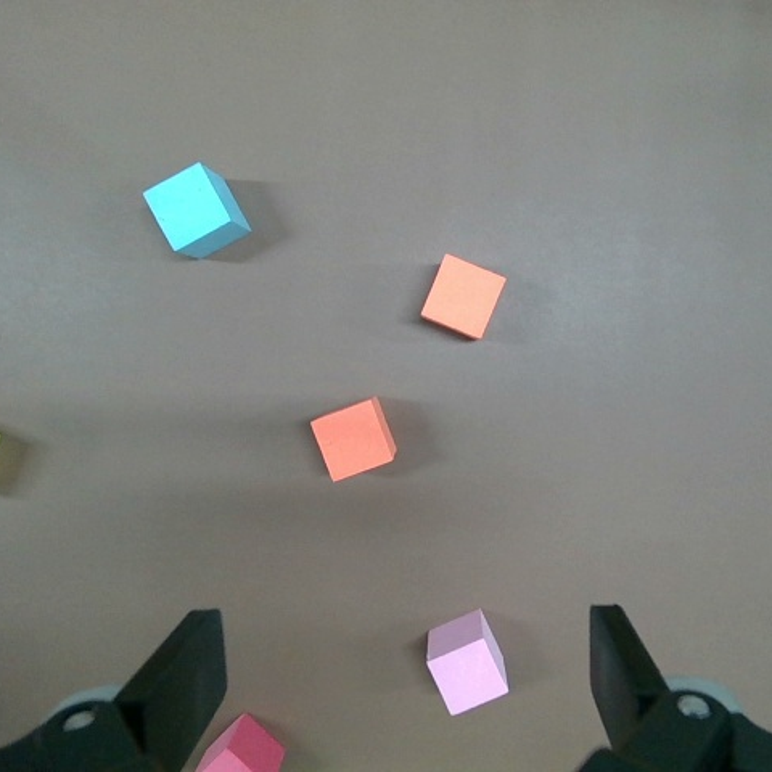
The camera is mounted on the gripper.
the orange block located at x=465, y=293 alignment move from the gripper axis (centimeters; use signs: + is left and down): [-2.9, -9.8]
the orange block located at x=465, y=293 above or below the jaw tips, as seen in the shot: above
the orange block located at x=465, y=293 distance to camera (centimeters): 55.7
